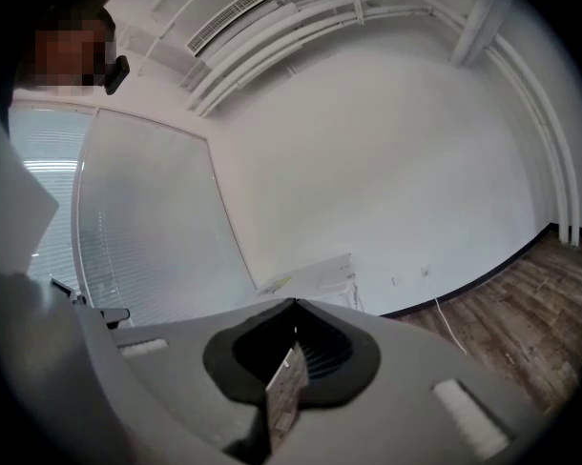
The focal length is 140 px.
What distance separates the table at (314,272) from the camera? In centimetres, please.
96.0 cm
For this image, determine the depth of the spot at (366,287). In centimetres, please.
96.4 cm
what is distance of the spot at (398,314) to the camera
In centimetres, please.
84.0 cm
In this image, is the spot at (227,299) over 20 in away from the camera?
yes
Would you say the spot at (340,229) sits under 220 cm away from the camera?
yes
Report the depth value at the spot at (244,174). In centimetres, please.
134.0 cm
